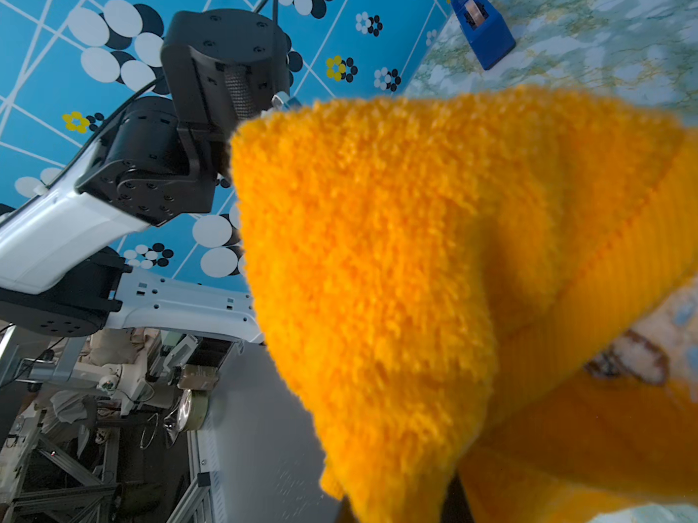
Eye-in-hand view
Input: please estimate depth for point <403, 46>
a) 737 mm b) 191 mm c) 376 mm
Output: a
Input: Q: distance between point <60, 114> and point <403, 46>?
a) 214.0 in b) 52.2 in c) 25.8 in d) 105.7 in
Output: c
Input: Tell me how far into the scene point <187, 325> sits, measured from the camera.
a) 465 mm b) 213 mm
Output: a
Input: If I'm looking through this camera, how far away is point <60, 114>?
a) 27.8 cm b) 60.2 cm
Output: b
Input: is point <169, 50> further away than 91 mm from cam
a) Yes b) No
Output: a
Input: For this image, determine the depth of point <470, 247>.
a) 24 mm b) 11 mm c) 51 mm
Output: c
